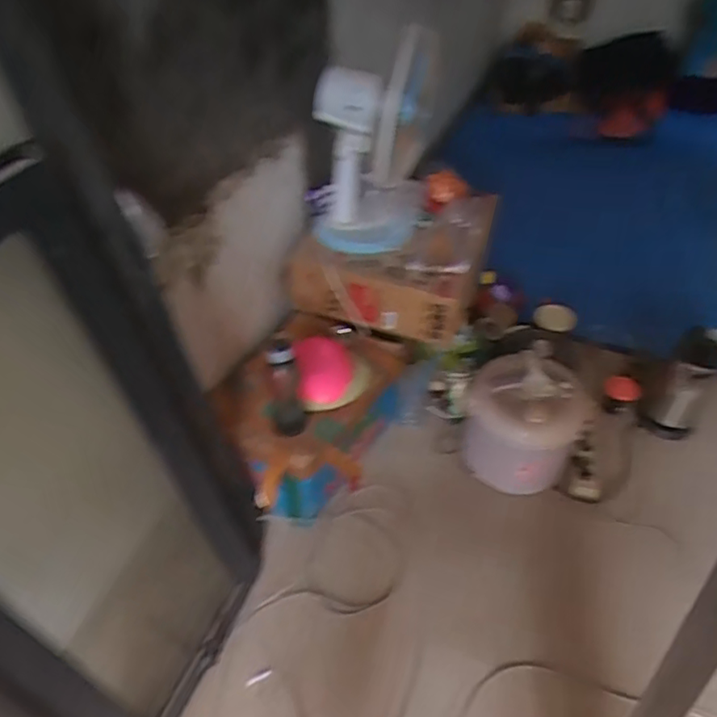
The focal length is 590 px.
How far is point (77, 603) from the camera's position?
1038 mm

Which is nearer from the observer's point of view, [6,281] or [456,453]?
[6,281]

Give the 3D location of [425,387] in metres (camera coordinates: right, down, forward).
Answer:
(0.178, 0.076, 1.569)

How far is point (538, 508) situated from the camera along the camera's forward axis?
134.0 centimetres

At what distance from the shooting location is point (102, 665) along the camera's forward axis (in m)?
1.06

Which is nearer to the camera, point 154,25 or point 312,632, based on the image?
point 154,25

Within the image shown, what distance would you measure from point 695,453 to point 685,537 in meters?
0.26

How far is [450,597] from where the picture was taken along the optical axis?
4.124 feet

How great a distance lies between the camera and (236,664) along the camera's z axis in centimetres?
109.9

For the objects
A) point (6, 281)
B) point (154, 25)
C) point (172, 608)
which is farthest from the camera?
point (172, 608)

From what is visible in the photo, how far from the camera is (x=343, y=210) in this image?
140.1cm

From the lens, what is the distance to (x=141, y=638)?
1.10m

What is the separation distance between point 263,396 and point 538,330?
2.628ft

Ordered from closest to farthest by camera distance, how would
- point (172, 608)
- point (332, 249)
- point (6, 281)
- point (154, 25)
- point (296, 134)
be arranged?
point (6, 281), point (154, 25), point (172, 608), point (296, 134), point (332, 249)

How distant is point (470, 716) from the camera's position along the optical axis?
1.07 m

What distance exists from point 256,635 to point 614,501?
0.84 m

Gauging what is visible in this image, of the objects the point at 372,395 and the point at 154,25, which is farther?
the point at 372,395

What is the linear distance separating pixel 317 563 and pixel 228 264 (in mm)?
653

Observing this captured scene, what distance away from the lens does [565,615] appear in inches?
48.49

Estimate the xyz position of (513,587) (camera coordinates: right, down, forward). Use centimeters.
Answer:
(33.4, 49.4, 127.0)

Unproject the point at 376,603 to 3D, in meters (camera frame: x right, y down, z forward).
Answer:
(0.038, 0.516, 1.240)

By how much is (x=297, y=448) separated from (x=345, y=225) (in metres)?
0.56

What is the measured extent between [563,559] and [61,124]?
122.4cm
